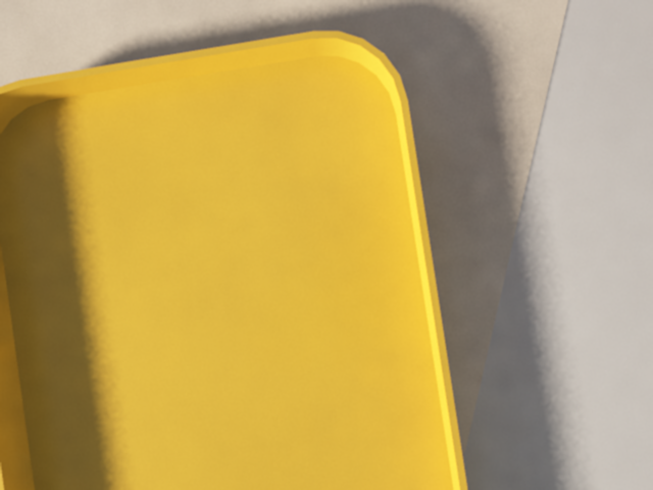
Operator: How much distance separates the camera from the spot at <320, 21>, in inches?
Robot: 9.3 inches
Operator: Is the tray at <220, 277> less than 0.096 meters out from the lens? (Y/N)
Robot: N
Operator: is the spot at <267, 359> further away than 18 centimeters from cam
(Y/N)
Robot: Y
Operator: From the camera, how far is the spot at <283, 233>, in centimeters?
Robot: 23.2 centimeters
